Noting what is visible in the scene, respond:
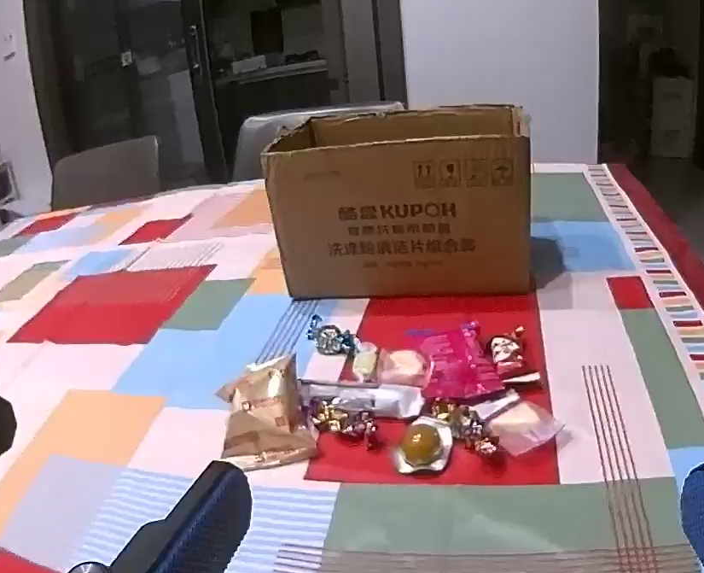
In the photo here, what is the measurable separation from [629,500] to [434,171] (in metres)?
0.290

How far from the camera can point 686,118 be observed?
2958 millimetres

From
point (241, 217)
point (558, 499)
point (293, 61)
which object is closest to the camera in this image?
point (558, 499)

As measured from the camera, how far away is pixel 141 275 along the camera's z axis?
656 mm

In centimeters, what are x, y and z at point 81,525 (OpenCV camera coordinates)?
(-19.4, 15.5, 30.0)

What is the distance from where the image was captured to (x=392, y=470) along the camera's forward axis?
31.0 centimetres

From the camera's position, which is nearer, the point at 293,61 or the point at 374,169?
the point at 374,169

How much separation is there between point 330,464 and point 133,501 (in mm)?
142

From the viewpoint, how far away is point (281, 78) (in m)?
3.570

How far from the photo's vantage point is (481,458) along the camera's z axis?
0.303 m

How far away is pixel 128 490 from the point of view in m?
0.326

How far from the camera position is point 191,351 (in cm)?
47.2

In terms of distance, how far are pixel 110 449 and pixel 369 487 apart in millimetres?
212

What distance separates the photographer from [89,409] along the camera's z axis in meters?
0.416

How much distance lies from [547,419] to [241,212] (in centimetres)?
62.1

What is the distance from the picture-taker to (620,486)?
0.846 ft

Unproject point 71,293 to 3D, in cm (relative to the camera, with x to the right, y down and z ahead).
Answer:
(-39.3, 0.5, 65.6)

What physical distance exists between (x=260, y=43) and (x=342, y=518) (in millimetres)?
4155

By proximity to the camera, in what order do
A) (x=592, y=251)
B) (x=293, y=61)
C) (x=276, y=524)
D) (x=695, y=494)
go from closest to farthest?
(x=695, y=494)
(x=276, y=524)
(x=592, y=251)
(x=293, y=61)

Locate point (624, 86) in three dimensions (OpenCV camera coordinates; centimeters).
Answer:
(187.9, -147.5, 321.8)

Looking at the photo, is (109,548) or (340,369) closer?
(109,548)

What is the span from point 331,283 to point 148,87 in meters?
1.749

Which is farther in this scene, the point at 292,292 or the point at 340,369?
the point at 292,292
